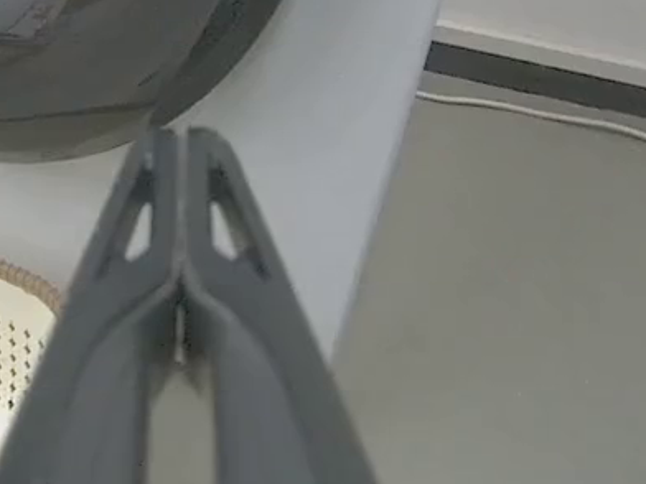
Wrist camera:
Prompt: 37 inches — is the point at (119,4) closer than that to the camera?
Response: Yes.

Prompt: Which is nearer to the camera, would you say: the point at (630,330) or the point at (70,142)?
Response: point at (70,142)

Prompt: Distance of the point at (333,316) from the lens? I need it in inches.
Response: 22.6

